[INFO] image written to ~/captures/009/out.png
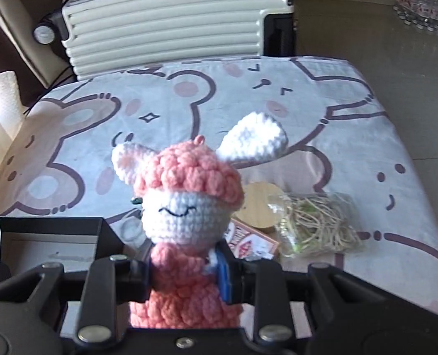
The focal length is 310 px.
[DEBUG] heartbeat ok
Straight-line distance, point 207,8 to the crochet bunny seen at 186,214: 509 mm.
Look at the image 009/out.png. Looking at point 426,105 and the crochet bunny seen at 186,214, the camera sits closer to the crochet bunny seen at 186,214.
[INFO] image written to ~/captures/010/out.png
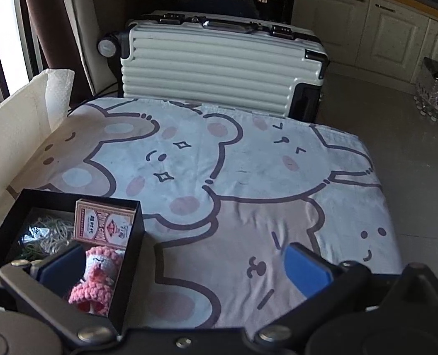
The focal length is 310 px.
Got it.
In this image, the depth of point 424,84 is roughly 1170 mm.
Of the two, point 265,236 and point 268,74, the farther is point 268,74.
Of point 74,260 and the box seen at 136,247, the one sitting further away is the box seen at 136,247.
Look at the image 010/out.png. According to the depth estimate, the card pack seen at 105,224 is 402 mm from the camera.
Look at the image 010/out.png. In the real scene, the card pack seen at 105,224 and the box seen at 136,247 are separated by 54 mm, point to point.
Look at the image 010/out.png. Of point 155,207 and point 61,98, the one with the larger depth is point 61,98.
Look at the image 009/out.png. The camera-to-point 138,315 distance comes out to 112 mm.
